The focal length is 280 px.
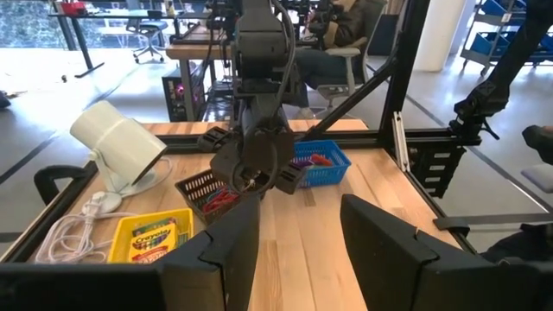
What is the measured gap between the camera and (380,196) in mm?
598

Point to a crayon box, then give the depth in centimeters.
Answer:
[155, 238], 43.6 centimeters

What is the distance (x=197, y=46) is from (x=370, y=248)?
205.2 cm

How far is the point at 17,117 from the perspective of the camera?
2767 mm

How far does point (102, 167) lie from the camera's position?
533 mm

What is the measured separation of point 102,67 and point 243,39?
4.822 meters

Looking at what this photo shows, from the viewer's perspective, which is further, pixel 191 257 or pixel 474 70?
pixel 474 70

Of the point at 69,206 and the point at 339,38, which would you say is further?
the point at 339,38

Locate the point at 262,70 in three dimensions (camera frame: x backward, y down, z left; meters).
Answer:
(-0.345, -0.108, 0.020)

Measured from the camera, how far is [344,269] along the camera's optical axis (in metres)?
0.445

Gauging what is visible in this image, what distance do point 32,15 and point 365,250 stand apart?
17.785 ft

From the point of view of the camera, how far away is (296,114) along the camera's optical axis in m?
2.652

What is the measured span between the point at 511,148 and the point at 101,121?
311.8 centimetres

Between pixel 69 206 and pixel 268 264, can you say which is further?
pixel 69 206

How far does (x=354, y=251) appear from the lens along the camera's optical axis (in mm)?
92

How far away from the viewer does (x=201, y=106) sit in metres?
2.437

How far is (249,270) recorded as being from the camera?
0.276 feet

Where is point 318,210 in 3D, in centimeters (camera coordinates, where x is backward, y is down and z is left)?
(-56.1, 10.4, -8.0)
